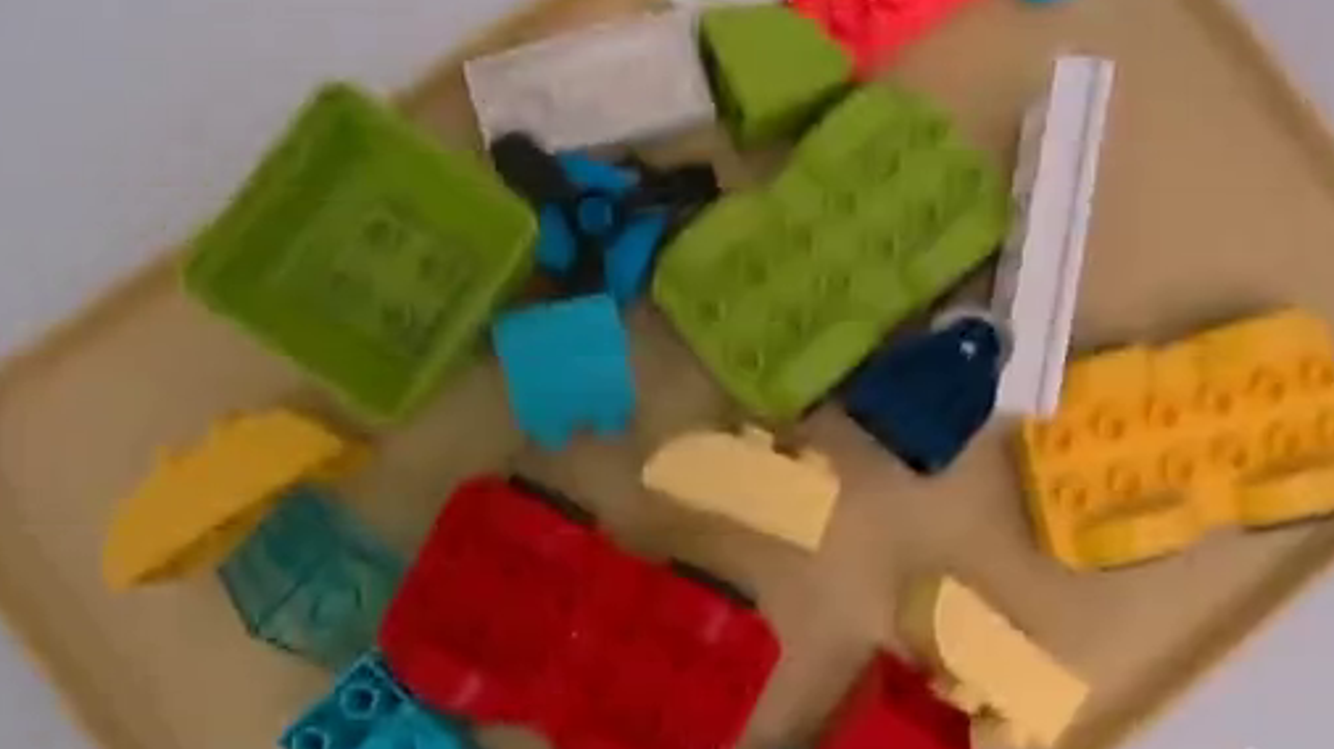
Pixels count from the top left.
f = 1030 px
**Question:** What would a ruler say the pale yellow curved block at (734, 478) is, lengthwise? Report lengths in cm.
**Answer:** I'd put the pale yellow curved block at (734, 478) at 5 cm.

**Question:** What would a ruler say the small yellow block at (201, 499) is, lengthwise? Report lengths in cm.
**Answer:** I'd put the small yellow block at (201, 499) at 6 cm.

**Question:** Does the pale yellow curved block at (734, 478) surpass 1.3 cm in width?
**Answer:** yep

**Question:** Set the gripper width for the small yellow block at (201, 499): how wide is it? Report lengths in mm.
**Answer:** Roughly 25 mm.

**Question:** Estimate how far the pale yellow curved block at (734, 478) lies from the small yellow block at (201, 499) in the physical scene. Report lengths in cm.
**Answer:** They're about 13 cm apart.

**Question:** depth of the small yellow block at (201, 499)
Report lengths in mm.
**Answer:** 253 mm, roughly.

